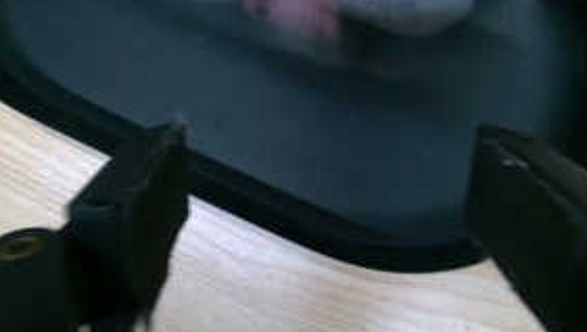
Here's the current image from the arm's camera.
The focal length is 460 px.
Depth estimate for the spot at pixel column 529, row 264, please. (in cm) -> approximately 8.0 centimeters
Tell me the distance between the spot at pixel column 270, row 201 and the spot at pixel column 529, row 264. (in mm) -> approximately 137 millimeters
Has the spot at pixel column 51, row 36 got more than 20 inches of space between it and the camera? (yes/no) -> no
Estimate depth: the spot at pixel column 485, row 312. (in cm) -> approximately 20.1 centimeters
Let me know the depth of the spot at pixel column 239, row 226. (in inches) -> approximately 8.3 inches
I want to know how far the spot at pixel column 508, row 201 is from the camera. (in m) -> approximately 0.085 meters
